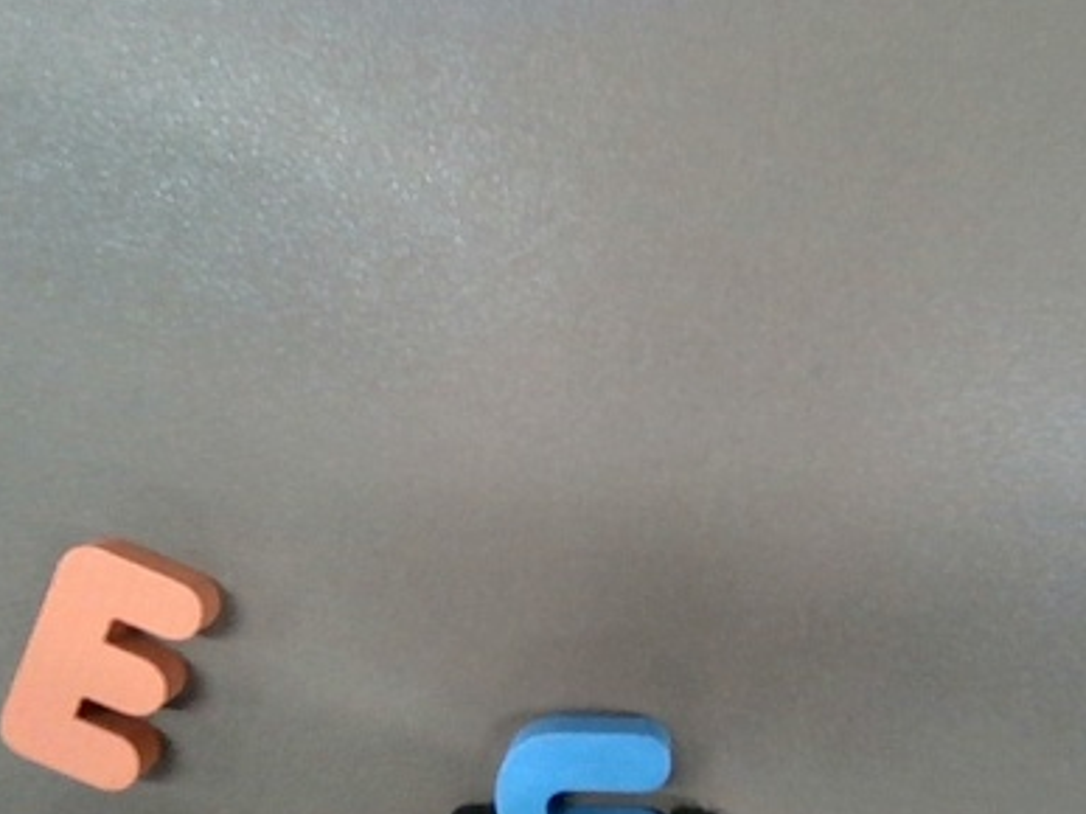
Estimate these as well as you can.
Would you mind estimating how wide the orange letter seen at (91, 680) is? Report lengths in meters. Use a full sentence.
The breadth of the orange letter seen at (91, 680) is about 0.021 meters.
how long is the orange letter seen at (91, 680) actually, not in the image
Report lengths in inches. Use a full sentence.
Measured along its longest side, the orange letter seen at (91, 680) is about 1.3 inches.
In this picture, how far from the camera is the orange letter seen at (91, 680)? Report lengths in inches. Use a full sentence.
From the viewpoint of this photo, the orange letter seen at (91, 680) is 5.8 inches away.
